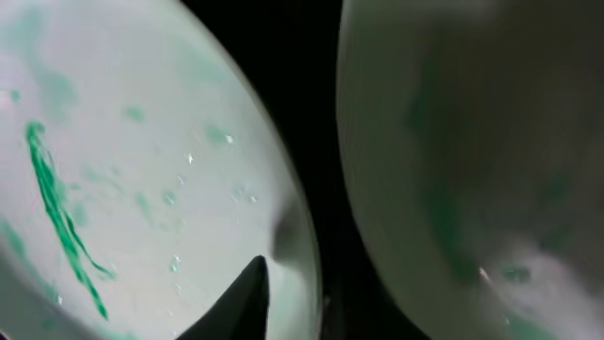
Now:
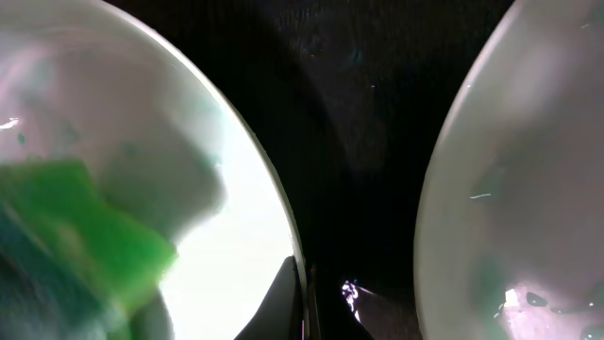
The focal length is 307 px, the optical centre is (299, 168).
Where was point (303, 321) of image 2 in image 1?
on the gripper
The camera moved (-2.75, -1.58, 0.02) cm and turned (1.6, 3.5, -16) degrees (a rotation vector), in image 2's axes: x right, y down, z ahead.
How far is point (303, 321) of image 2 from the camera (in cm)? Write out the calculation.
Match in image 1: it moves with the camera, so can't triangulate
Estimated depth ≈ 6.4 cm
